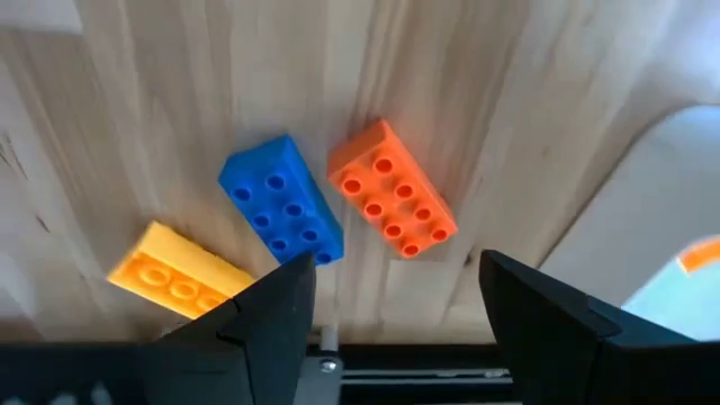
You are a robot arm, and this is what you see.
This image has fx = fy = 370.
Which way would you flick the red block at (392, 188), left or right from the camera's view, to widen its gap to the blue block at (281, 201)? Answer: right
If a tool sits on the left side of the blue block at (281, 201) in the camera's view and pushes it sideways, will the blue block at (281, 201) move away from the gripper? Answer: no
